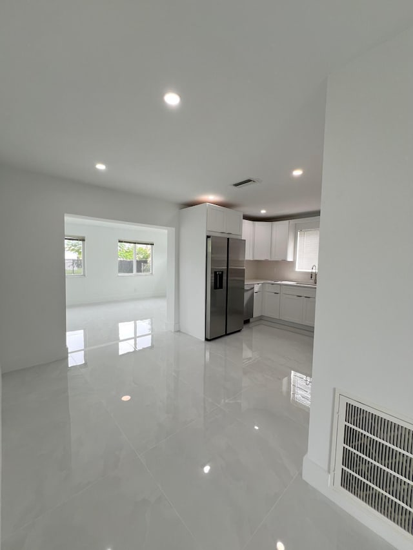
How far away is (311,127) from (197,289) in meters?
2.91

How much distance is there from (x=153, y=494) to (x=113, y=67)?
261 cm

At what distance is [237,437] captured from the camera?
6.01 ft

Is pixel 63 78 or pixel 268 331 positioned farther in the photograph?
pixel 268 331

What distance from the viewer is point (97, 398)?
7.68ft

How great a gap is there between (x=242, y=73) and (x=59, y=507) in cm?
280

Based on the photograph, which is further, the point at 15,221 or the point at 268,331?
the point at 268,331

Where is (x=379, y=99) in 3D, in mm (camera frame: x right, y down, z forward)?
(907, -919, 1149)

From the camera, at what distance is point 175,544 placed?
3.70 ft

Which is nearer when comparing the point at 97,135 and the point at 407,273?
the point at 407,273

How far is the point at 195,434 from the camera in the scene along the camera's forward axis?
1.86m

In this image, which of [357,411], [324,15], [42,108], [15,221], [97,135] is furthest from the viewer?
[15,221]

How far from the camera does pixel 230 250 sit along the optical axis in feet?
13.7

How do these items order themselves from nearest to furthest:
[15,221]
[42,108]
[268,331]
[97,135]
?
[42,108], [97,135], [15,221], [268,331]

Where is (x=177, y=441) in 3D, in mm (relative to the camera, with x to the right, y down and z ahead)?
(-232, 1353, 1776)

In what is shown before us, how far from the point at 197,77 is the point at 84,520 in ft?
8.79

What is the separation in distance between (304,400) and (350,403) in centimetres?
128

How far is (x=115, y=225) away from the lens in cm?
686

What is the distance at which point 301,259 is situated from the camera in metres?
5.23

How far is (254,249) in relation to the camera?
5.46 m

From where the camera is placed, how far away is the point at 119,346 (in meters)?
3.78

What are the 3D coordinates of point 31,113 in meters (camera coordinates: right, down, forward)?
(-1.38, -1.27, 1.73)

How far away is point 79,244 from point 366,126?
7.40 metres
